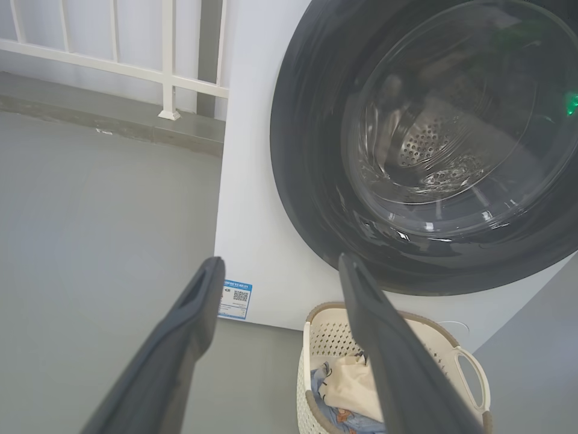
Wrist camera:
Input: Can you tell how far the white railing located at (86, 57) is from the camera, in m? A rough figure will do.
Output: 0.97
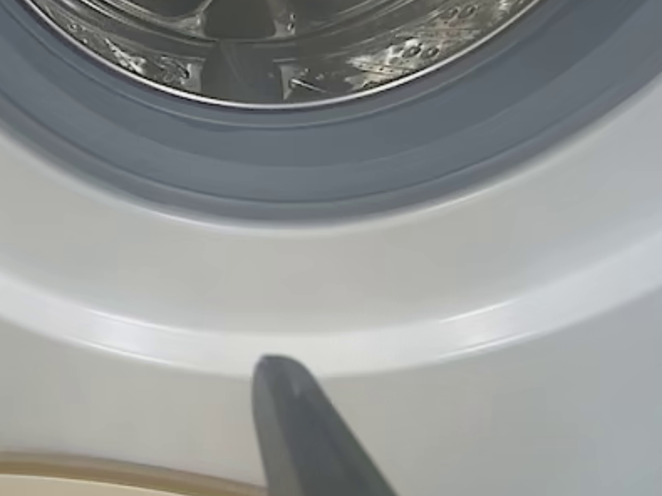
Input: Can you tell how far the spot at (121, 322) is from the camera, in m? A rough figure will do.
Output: 0.37
